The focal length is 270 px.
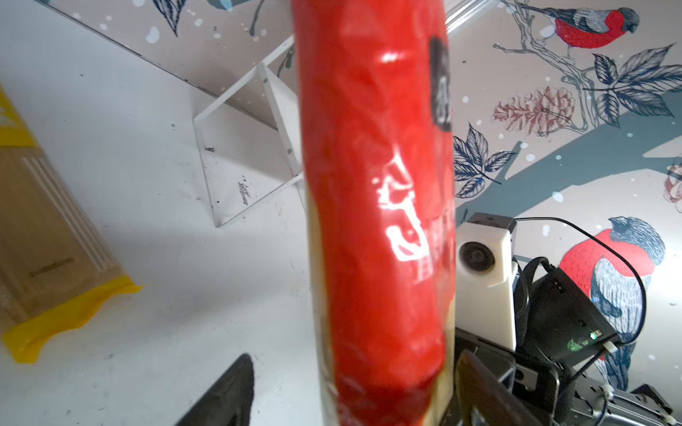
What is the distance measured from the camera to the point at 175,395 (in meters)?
0.276

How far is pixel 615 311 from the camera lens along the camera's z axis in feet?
1.803

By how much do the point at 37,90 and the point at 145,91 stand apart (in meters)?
0.138

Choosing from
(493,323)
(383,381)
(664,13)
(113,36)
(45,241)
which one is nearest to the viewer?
(383,381)

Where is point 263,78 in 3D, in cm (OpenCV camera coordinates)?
(-12.1, -19.9, 42.7)

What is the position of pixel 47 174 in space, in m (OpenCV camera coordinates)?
(-0.260, -0.032, 0.251)

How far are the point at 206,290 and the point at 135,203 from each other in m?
0.130

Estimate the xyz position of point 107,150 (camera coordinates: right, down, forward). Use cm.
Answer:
(-27.6, -6.9, 33.2)

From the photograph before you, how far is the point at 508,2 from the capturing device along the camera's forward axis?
0.658 metres

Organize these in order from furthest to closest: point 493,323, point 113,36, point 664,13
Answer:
1. point 664,13
2. point 113,36
3. point 493,323

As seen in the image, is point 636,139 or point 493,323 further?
point 636,139

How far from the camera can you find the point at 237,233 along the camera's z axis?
0.456m

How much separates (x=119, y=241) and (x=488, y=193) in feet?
2.328

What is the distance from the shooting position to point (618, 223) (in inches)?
21.57

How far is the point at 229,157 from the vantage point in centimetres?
53.2

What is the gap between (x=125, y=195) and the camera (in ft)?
1.070

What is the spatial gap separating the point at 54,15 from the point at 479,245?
0.551 metres

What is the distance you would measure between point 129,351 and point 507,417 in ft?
1.044

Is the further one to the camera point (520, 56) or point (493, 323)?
point (520, 56)

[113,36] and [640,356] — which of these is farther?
[640,356]

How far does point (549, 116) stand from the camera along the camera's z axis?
605mm

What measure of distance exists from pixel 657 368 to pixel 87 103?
1.070 m

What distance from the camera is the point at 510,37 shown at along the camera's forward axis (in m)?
0.649
